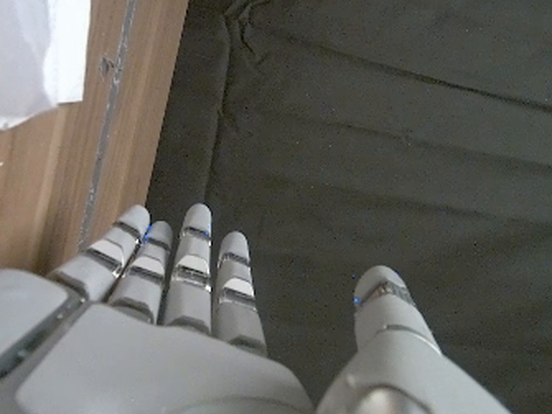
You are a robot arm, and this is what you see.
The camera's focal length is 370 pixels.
Prompt: closest to cam between the spot at pixel (x=355, y=205) and the spot at pixel (x=35, y=170)? Answer in JSON.
Response: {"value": "spot at pixel (x=35, y=170)"}

Prompt: Say the depth of the spot at pixel (x=500, y=269). Give it in mm. Answer in JSON.
Response: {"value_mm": 624}

Prompt: Measure the straight-line distance from the spot at pixel (x=414, y=126) to the spot at pixel (x=355, y=205). Give it in mm. Answer in JSON.
Response: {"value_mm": 136}

Prompt: Give the depth of the spot at pixel (x=486, y=144) relative to the camera. Give it in mm. Answer in JSON.
Response: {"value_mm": 612}

